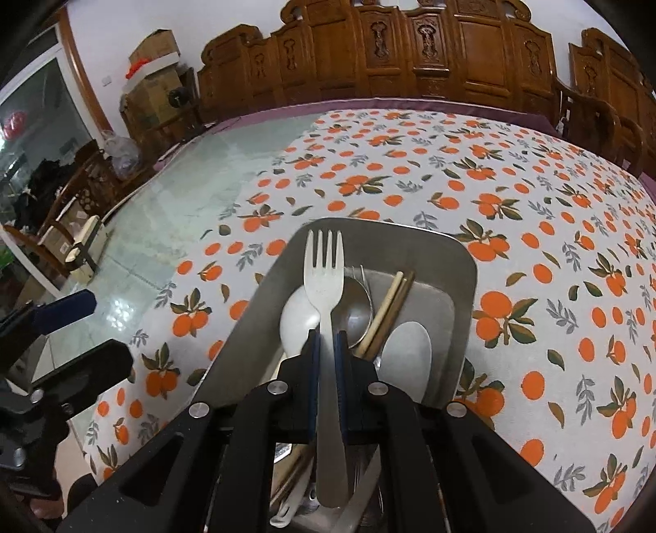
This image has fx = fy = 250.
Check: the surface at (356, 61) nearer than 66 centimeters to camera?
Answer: no
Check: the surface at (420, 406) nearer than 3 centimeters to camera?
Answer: no
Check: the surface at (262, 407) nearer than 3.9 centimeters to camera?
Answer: no
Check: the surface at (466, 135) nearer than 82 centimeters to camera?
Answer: yes
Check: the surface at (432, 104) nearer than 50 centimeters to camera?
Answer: no
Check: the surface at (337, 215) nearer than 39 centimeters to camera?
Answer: yes
